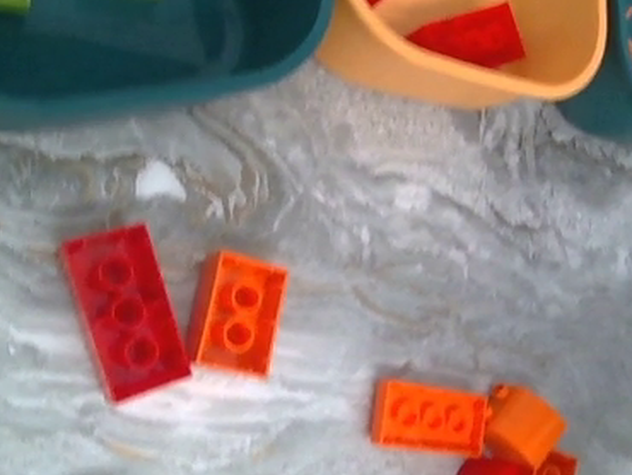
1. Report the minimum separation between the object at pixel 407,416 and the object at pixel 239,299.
0.063 m.
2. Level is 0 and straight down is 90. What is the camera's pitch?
61 degrees.
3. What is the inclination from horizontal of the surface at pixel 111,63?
1 degree.
